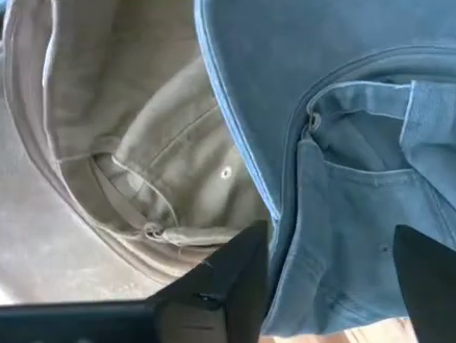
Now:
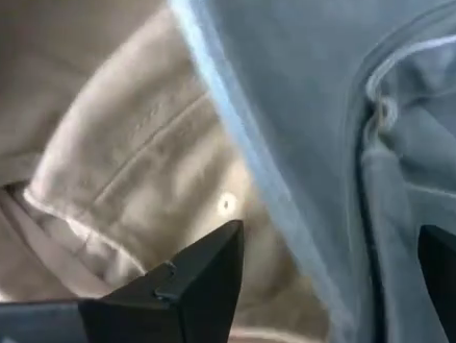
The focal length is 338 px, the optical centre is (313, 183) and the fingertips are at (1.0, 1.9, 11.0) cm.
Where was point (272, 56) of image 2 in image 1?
[255, 89]
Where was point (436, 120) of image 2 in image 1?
[353, 128]
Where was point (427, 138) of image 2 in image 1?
[346, 138]
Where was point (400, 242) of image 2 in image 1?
[314, 188]
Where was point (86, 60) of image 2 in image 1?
[150, 84]
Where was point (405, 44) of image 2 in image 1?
[334, 83]
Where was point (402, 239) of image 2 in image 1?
[316, 187]
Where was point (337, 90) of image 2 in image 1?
[292, 108]
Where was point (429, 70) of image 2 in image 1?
[342, 98]
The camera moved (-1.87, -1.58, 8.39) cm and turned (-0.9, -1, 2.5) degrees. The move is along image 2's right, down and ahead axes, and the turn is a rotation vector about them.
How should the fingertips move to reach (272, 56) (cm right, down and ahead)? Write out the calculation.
Same point in image 1: (255, 89)
Lens distortion: small
Corrected for the turn = (255, 89) rotated by (0.9, 1, -2.5) degrees = (257, 86)
Disparity in y = 86 - 56 = 30 px
Pixels from centre = 86 - 183 = -97 px
Depth = (focal length × move down - pixels from centre × move ahead) / disparity = (338 × (-1.58) - (-97) × 8.39) / 30 = (-534.04 - (-813.83)) / 30 = 279.79 / 30 = 9.3 cm
Right of the camera = (x - centre x) × depth / focal length = (272 - 313) × 9.3 / 338 = -1.1 cm
Down from the camera = (y - centre y) × depth / focal length = (56 - 183) × 9.3 / 338 = -3.5 cm
From the fingertips = (right, down, depth) - fingertips = (-1.1, -3.5, 9.3) - (1.0, 1.9, 11.0) = (-2.1, -5.4, -1.7) cm
If I closed now, would that point be between the fingertips? no
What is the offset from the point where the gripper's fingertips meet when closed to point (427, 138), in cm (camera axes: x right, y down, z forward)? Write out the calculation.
Same point in image 1: (346, 138)
Lens distortion: small
Corrected for the turn = (346, 138) rotated by (0.9, 1, -2.5) degrees = (350, 131)
Disparity in x = 350 - 427 = -77 px
Pixels from centre = 350 - 313 = 37 px
Depth = (focal length × move right - pixels from centre × move ahead) / disparity = (338 × (-1.87) - 37 × 8.39) / (-77) = (-632.06 - 310.43) / (-77) = -942.49 / (-77) = 12.2 cm
Right of the camera = (x - centre x) × depth / focal length = (427 - 313) × 12.2 / 338 = 4.1 cm
Down from the camera = (y - centre y) × depth / focal length = (138 - 183) × 12.2 / 338 = -1.6 cm
From the fingertips = (right, down, depth) - fingertips = (4.1, -1.6, 12.2) - (1.0, 1.9, 11.0) = (3.1, -3.5, 1.2) cm
If I closed now, would that point be between the fingertips? no
